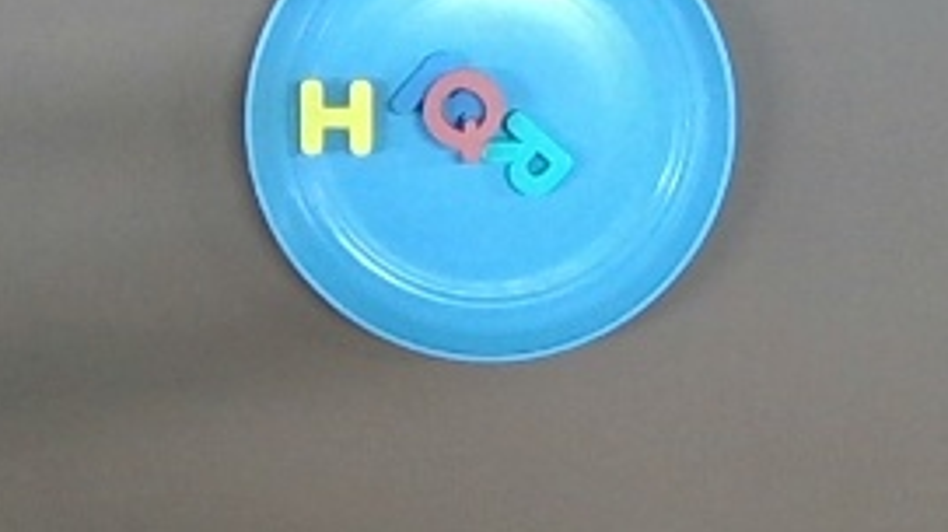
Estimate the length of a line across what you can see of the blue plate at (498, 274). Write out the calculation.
True size ≈ 19.8 cm
Edge pixels: (272, 230), (710, 11)
Size in pixels = √((710 − 272)² + (230 − 11)²) = 490 px
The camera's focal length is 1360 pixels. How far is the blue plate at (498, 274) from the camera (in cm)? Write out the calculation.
Depth = focal length × true size / size in pixels = 1360 × 19.8 / 490 = 55.0 cm
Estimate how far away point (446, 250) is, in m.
0.574
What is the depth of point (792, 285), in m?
0.588
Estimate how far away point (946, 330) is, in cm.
59.4
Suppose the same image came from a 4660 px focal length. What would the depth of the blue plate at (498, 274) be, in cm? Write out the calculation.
Depth = focal length × true size / size in pixels = 4660 × 19.8 / 490 = 188.3 cm
